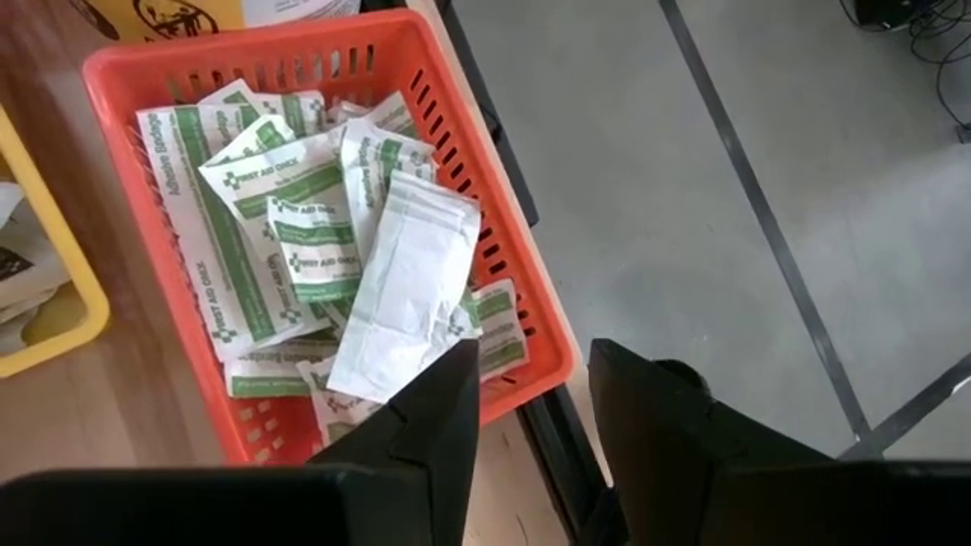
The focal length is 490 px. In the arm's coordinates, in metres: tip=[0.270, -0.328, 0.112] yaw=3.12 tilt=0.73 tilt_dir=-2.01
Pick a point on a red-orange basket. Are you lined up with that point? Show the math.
Red-orange basket: pixel (501, 228)
Spot straight below the gripper: (425, 386)
Gap right in the picture ≈ 0.015 m
Gap up in the picture ≈ 0.055 m
Picture right, in the arm's axes = (cos(yaw), sin(yaw)) = (cos(3.12), sin(3.12)) = (-1.000, 0.022)
Picture up, in the arm's axes = (-sin(yaw), cos(yaw)) = (-0.022, -1.000)
Move = gap right × picture right + gap up × picture up = 0.015 × (-1.000, 0.022) + 0.055 × (-0.022, -1.000) = (-0.016, -0.055) m
Target = tip + move = (0.270, -0.328) + (-0.016, -0.055) = (0.254, -0.383) m
Distance to move = √((-0.016)² + (-0.055)²) = 0.057 m
Lined up (within 0.02 m)? 0.057 ≥ 0.02, so no
